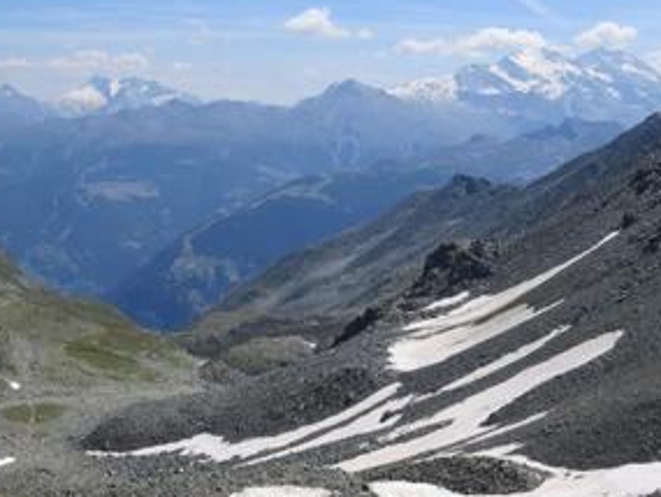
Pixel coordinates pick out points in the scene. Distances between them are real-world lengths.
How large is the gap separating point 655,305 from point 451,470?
2965 cm

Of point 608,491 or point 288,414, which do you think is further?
point 288,414

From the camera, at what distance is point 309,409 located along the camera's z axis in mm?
80784

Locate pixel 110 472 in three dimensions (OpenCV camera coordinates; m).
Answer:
(-15.85, 16.05, 69.73)

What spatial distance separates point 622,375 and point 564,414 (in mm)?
7184

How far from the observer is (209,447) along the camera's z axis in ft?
258

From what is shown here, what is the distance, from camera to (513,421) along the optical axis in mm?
60808

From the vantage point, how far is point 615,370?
63.3 m

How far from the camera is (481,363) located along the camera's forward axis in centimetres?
7851

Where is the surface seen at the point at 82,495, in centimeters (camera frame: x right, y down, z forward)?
(-1340, 1331, 5225)

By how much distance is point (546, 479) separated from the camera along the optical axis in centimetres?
4722

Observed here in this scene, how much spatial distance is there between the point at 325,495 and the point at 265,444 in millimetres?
30878

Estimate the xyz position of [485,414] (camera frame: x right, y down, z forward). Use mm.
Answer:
(9583, 10436, 64856)

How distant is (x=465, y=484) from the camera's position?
47489 millimetres

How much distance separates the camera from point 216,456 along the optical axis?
75025 millimetres

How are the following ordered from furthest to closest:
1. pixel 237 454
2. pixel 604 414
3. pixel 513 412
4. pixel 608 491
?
pixel 237 454 > pixel 513 412 > pixel 604 414 > pixel 608 491

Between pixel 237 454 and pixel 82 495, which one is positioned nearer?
pixel 82 495

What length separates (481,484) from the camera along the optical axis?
4724cm

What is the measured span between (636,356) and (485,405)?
9773 mm

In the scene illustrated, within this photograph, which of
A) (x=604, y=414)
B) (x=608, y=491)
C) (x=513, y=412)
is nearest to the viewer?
(x=608, y=491)

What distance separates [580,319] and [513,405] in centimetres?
1789

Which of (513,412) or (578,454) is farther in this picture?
(513,412)

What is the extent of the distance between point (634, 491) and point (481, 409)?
23.2 meters
